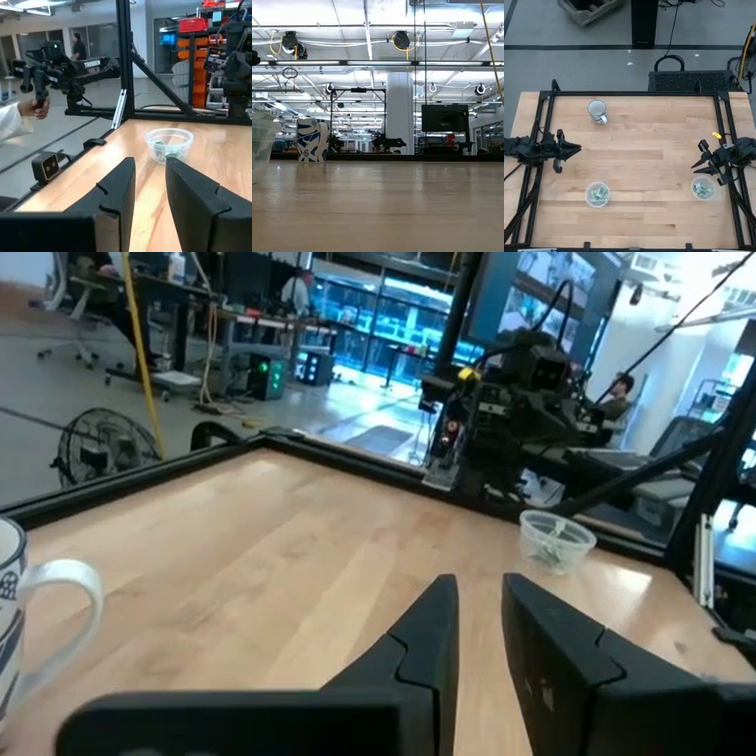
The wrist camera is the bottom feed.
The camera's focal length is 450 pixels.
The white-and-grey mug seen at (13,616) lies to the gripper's left.
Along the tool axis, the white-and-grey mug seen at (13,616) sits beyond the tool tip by 75 millimeters.
